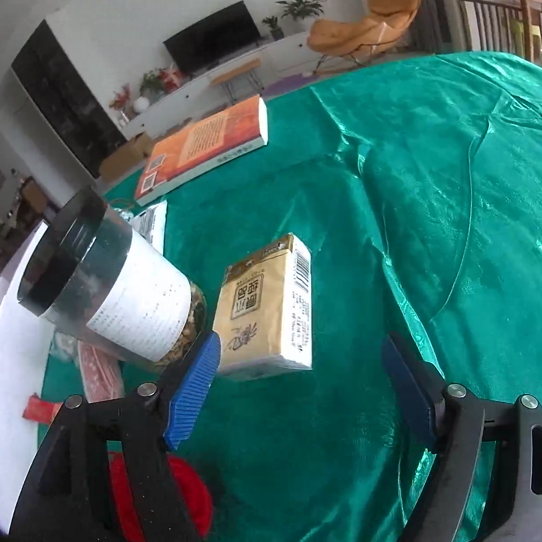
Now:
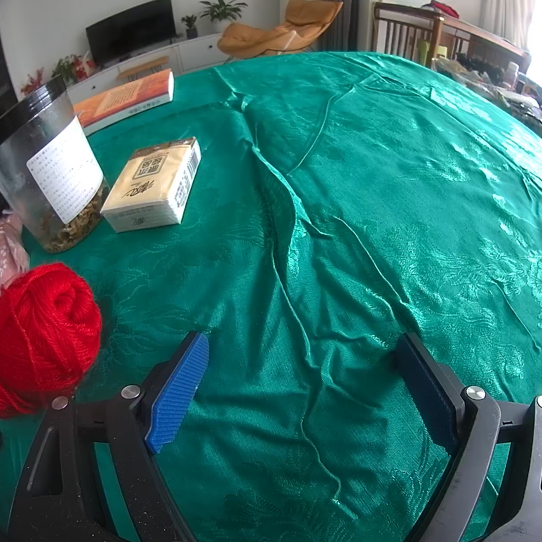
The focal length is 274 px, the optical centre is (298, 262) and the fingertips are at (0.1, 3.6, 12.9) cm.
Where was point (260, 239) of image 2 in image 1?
[389, 439]
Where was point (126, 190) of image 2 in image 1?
[227, 338]
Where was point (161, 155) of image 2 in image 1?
[256, 275]
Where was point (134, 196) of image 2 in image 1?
[237, 350]
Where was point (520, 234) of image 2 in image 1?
out of view
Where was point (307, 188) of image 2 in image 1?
[453, 352]
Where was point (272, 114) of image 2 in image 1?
[403, 189]
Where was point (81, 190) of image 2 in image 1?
[166, 329]
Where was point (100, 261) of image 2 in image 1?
[205, 412]
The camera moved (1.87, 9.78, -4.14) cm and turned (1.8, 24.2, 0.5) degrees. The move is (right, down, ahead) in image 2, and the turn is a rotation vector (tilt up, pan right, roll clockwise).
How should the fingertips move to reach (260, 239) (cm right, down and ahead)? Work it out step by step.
Same point in image 1: (389, 439)
Lens distortion: too large to triangulate
Depth ≈ 15.2 cm
Right of the camera = (x - centre x) * depth / focal length = (260 - 298) * 15.2 / 274 = -2.1 cm
Down from the camera = (y - centre y) * depth / focal length = (239 - 262) * 15.2 / 274 = -1.3 cm
Offset = (right, down, depth) - fingertips = (-2.1, -1.3, 15.2) - (0.1, 3.6, 12.9) = (-2.2, -4.9, 2.3) cm
Between the fingers? no
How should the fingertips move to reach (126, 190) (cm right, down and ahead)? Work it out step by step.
Same point in image 1: (227, 338)
Lens distortion: too large to triangulate
Depth ≈ 15.0 cm
Right of the camera ≈ -11.3 cm
Down from the camera ≈ -4.7 cm
Offset = (right, down, depth) - fingertips = (-11.3, -4.7, 15.0) - (0.1, 3.6, 12.9) = (-11.4, -8.3, 2.1) cm
Between the fingers? no
